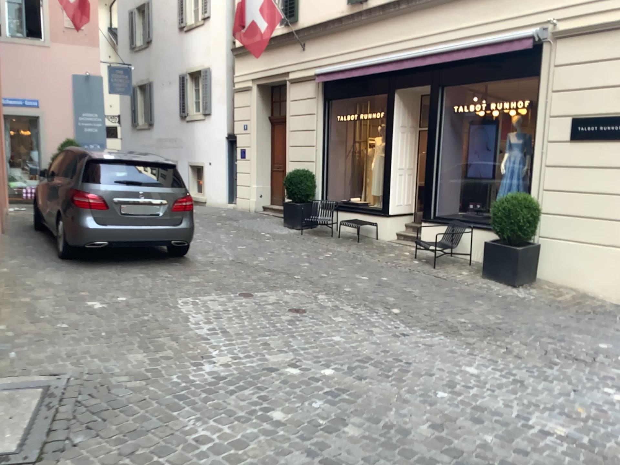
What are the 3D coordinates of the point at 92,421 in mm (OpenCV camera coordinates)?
(-1098, 973, 2641)

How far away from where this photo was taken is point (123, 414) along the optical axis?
2742mm

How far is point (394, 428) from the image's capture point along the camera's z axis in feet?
9.28

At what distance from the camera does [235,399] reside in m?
3.02

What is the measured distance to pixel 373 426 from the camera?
283 centimetres

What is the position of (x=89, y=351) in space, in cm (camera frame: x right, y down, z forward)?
(-153, 84, 363)

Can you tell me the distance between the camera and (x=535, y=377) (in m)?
3.89

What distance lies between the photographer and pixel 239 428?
2674 mm

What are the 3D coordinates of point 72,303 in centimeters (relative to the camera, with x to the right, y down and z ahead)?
(-218, 66, 480)

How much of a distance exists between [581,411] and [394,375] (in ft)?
3.96

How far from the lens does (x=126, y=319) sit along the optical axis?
175 inches

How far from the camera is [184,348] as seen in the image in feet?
12.6

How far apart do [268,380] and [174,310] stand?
181cm

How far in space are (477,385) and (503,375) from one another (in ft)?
1.28

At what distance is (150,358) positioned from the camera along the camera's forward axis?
11.7 feet
